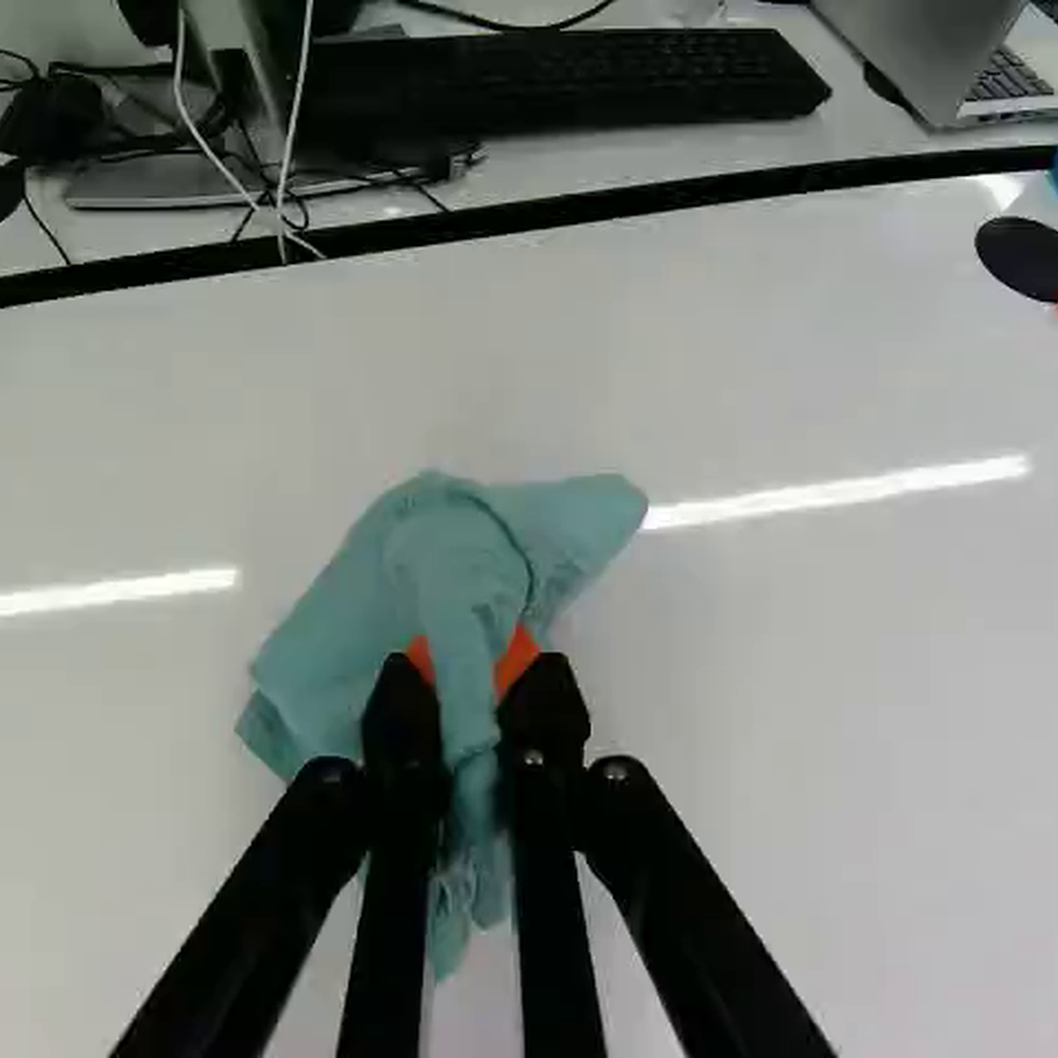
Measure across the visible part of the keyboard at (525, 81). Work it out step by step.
Physical size ≈ 41.9 cm
Edge pixels: (305, 94), (809, 66)
Size in pixels = √((809 - 305)² + (94 - 66)²) = 505 px
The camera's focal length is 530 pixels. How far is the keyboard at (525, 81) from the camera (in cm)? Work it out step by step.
Distance = focal length × physical size / size in pixels = 530 × 41.9 / 505 = 44.0 cm
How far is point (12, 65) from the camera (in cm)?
43.1
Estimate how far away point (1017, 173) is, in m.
0.416
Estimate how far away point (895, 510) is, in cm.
31.4
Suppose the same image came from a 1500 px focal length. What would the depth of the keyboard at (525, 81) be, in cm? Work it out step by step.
Distance = focal length × physical size / size in pixels = 1500 × 41.9 / 505 = 124.5 cm
